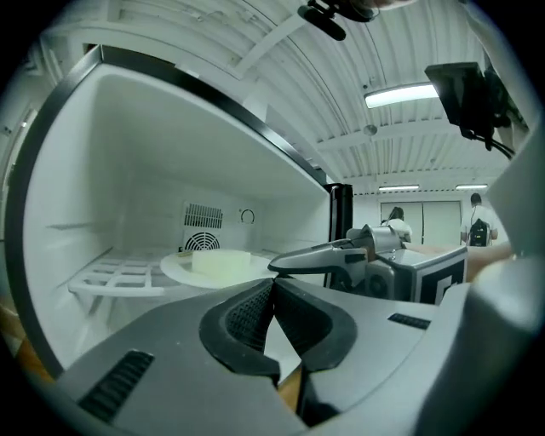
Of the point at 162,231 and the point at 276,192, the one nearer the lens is the point at 162,231.
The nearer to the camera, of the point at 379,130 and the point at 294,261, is the point at 294,261.
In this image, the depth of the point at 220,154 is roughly 15.5 cm.
